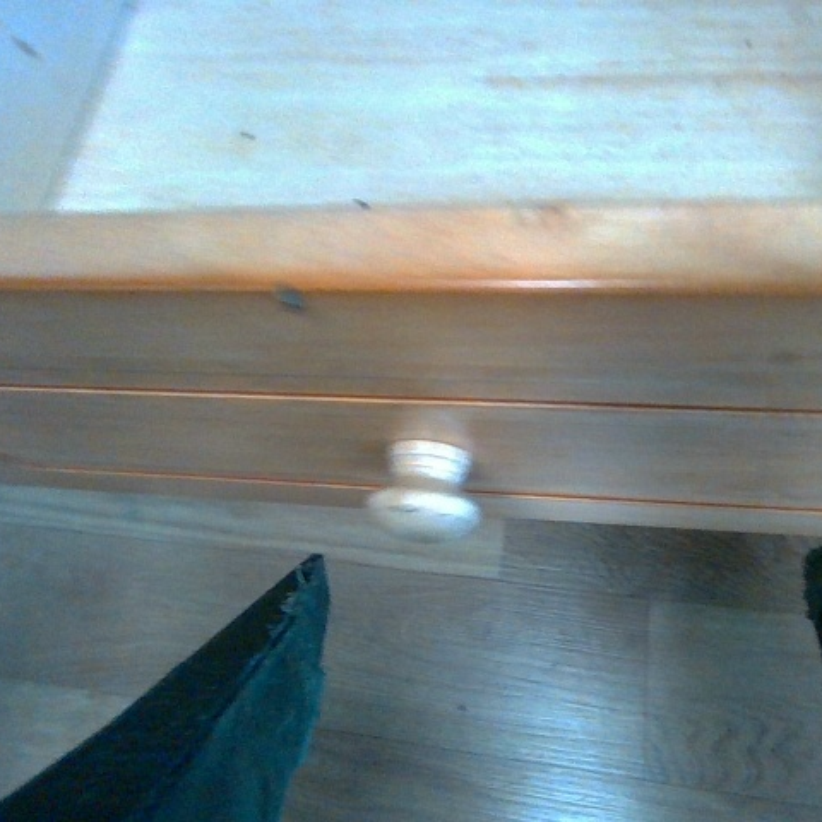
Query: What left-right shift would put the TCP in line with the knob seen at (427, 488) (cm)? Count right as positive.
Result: -2.4
